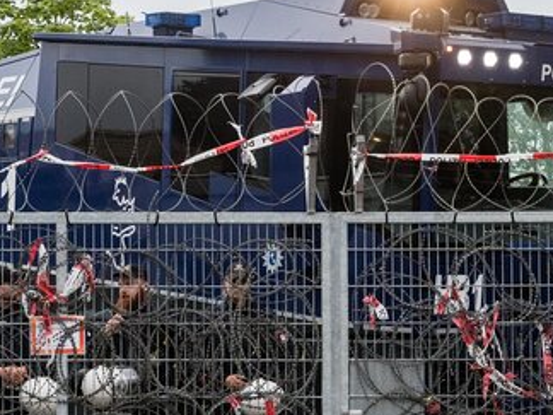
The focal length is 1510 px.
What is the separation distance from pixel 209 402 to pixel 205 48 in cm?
352

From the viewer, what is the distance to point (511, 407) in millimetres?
8498

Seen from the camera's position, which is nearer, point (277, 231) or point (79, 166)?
point (277, 231)

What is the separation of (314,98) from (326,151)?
0.39 metres

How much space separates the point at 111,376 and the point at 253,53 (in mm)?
3436

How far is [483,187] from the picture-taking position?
34.8ft

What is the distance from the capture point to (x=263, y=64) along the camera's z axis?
11080mm

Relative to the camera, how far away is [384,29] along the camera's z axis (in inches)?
446

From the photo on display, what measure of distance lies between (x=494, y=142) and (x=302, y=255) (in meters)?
2.68

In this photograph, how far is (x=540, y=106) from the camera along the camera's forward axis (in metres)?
10.8

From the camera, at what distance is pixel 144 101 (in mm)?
11289

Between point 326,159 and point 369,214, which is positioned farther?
point 326,159

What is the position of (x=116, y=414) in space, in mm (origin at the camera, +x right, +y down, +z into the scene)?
(-894, 1156, 8423)

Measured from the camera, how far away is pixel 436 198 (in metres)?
10.5

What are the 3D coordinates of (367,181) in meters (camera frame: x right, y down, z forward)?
(0.63, -0.18, 10.50)

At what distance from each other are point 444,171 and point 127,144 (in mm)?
2406

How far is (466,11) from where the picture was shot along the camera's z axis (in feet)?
40.1

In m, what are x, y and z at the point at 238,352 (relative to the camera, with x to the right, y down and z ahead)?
(-0.22, 0.82, 8.49)

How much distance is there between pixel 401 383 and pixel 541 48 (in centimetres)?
329

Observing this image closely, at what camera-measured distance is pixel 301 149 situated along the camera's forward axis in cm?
1072

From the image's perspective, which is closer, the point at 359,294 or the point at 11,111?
the point at 359,294
